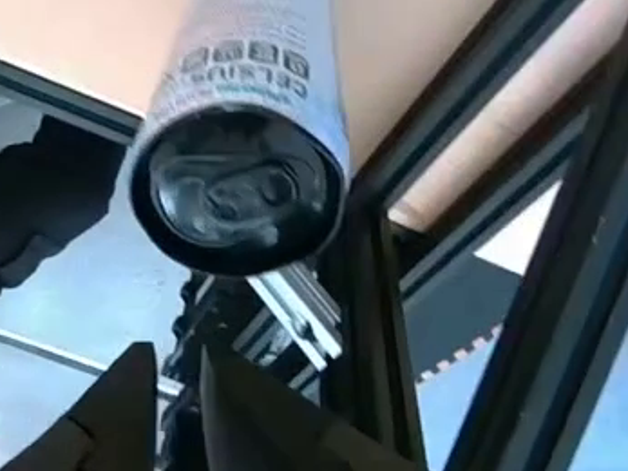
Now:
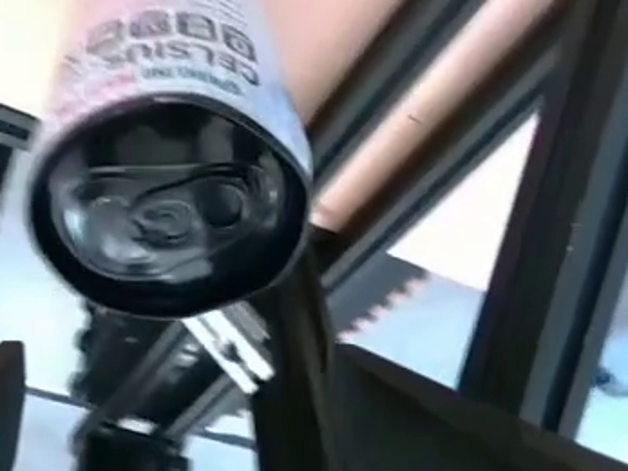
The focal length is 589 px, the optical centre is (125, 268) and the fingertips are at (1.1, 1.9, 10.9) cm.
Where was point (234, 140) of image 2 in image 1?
[285, 140]
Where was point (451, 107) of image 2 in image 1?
[538, 117]
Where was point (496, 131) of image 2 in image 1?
[575, 144]
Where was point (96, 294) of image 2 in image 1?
[181, 256]
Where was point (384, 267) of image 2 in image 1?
[469, 267]
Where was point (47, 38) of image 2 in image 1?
[156, 51]
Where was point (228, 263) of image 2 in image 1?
[281, 235]
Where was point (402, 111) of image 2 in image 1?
[489, 117]
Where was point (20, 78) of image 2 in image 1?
[131, 84]
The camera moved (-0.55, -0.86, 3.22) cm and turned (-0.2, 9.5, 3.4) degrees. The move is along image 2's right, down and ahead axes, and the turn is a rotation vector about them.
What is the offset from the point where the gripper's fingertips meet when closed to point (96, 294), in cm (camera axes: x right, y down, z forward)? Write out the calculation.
Same point in image 1: (181, 256)
Lens distortion: small
Without the rotation = (181, 256) rotated by (0.2, -9.5, -3.4) degrees = (82, 254)
Shift in y = 254 − 294 = -40 px
Pixels from centre = 254 − 268 = -14 px
Depth = (focal length × move down − pixels from centre × move ahead) / shift = (589 × (-0.86) − (-14) × 3.22) / (-40) = (-506.54 − (-45.08)) / (-40) = -461.46 / (-40) = 11.5 cm
Right of the camera = (x − centre x) × depth / focal length = (96 − 125) × 11.5 / 589 = -0.6 cm
Down from the camera = (y − centre y) × depth / focal length = (294 − 268) × 11.5 / 589 = 0.5 cm
From the fingertips = (right, down, depth) − fingertips = (-0.6, 0.5, 11.5) − (1.1, 1.9, 10.9) = (-1.7, -1.4, 0.6) cm
Between the fingers? maybe
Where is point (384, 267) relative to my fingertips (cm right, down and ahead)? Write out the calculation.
Same point in image 1: (469, 267)
Lens distortion: small
Without the rotation = (469, 267) rotated by (0.2, -9.5, -3.4) degrees = (348, 249)
Shift in x = 348 − 384 = -36 px
Pixels from centre = 348 − 125 = 223 px
Depth = (focal length × move right − pixels from centre × move ahead) / shift = (589 × (-0.55) − 223 × 3.22) / (-36) = (-323.95 − 718.06) / (-36) = -1042.01 / (-36) = 28.9 cm
Right of the camera = (x − centre x) × depth / focal length = (384 − 125) × 28.9 / 589 = 12.7 cm
Down from the camera = (y − centre y) × depth / focal length = (267 − 268) × 28.9 / 589 = 0.0 cm
From the fingertips = (right, down, depth) − fingertips = (12.7, 0.0, 28.9) − (1.1, 1.9, 10.9) = (11.6, -1.9, 18.0) cm
Between the fingers? no
